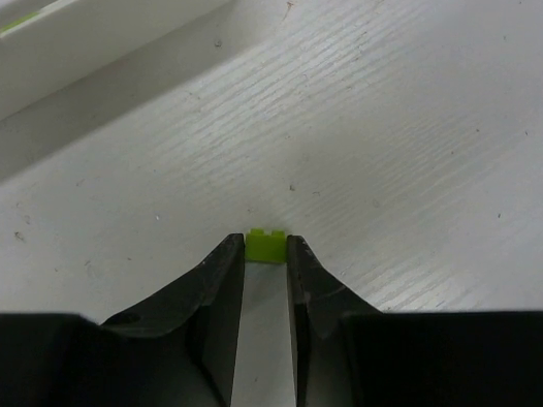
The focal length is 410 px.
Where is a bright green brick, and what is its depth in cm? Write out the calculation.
Location: (265, 248)
Endpoints: (266, 233), (266, 261)
Apparent size = 261 − 233 = 28 px
Physical size ≈ 1.0 cm
Distance from the camera = focal length × physical size / apparent size = 410 × 1.0 / 28 = 14.6 cm
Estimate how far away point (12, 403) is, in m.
0.030
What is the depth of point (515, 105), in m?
0.165
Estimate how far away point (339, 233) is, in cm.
15.7
